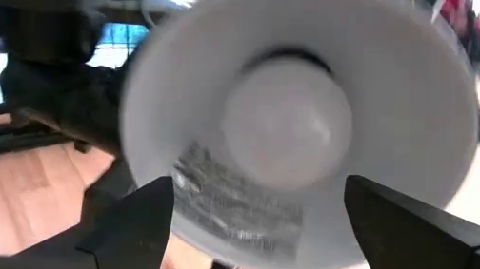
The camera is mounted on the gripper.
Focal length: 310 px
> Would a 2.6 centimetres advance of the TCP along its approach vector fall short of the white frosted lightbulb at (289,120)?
yes
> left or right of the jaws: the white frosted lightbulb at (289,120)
right
